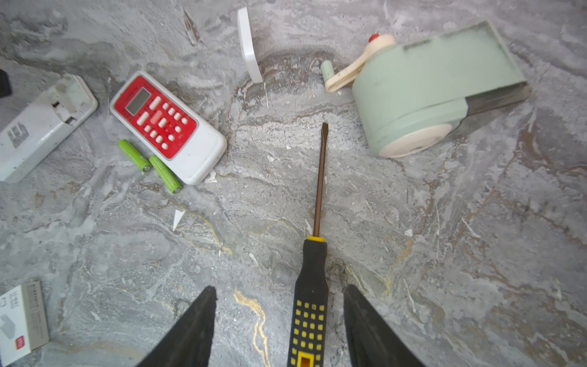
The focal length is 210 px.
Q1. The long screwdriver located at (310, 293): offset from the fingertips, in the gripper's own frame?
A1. 0.024 m right; 0.046 m down; 0.035 m forward

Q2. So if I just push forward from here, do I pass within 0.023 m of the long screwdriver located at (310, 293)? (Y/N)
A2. N

